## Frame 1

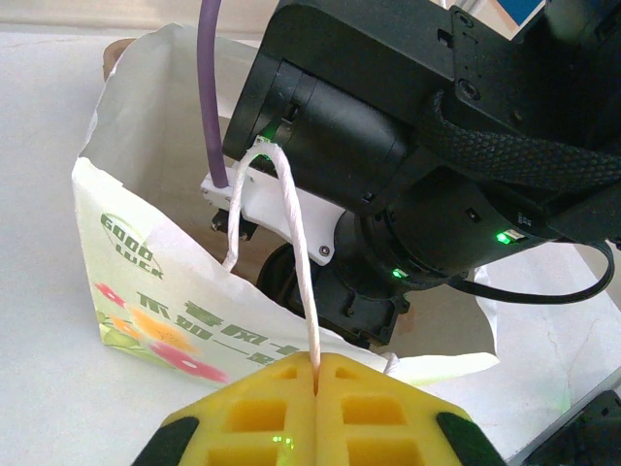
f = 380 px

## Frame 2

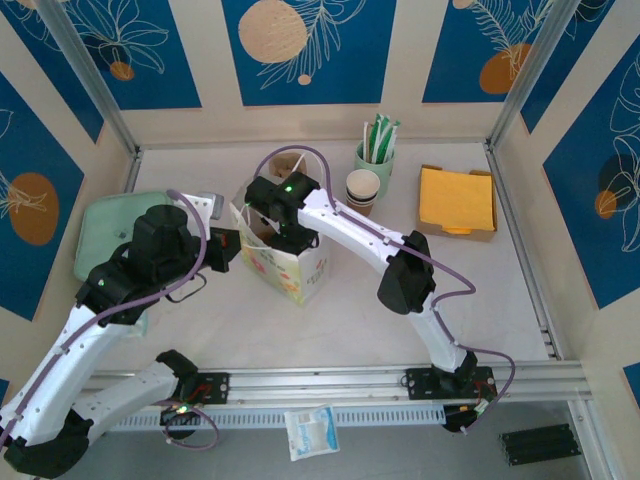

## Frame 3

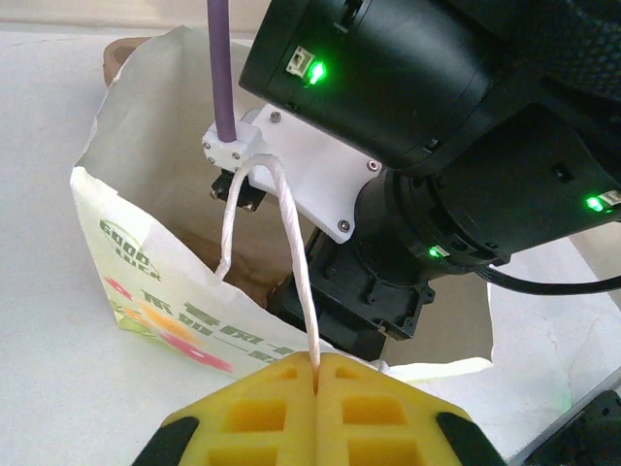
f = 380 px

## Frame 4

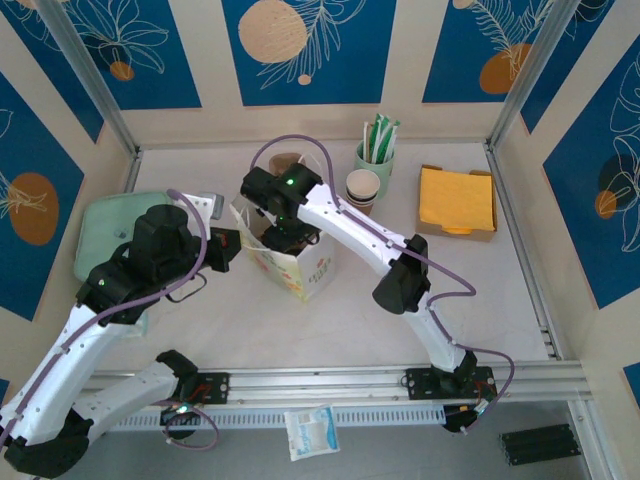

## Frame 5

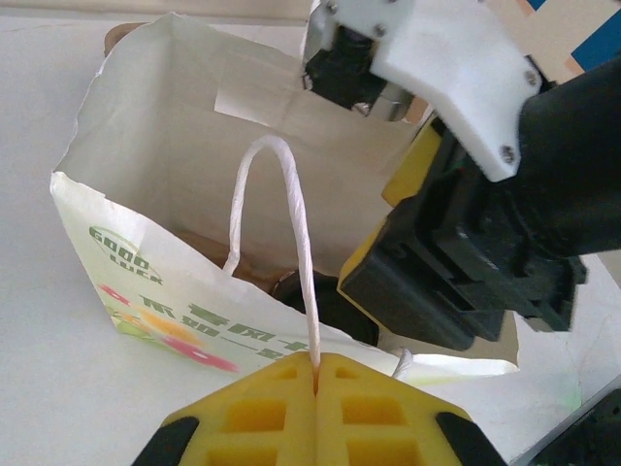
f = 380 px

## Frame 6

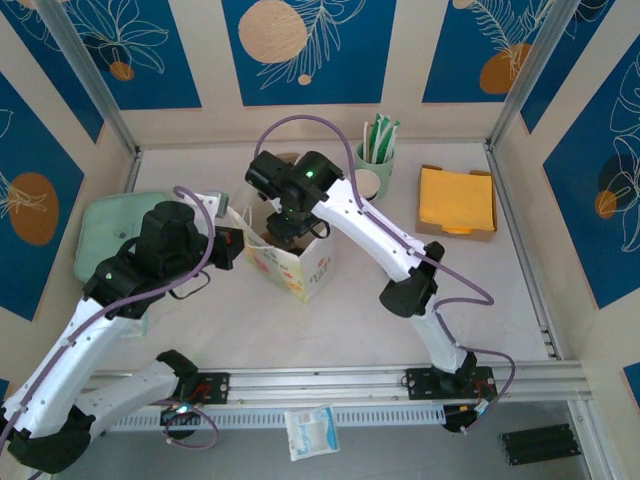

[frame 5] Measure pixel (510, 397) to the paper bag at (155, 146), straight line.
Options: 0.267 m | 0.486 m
0.486 m
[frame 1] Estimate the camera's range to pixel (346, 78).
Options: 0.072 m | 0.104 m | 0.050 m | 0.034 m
0.104 m
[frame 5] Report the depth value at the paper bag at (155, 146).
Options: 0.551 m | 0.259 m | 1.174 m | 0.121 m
0.259 m
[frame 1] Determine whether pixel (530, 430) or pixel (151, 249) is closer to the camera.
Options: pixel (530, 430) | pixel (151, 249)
pixel (151, 249)
